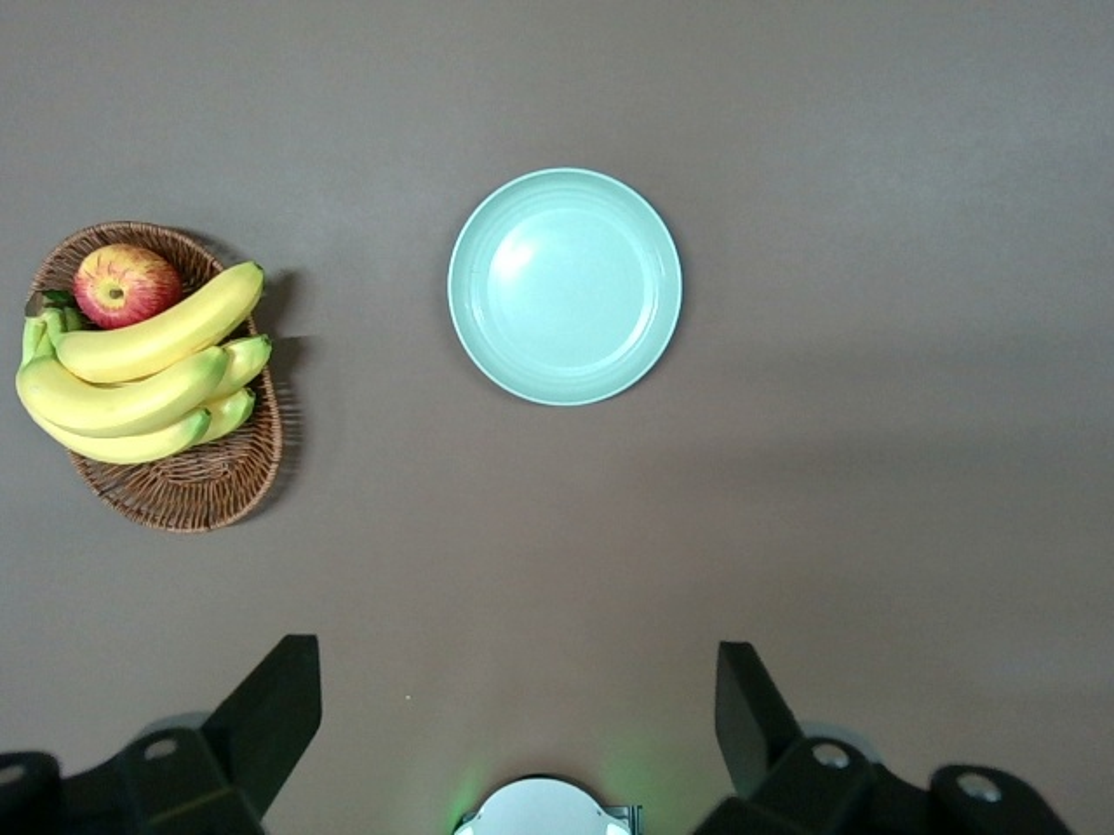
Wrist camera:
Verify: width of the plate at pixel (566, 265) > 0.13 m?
yes
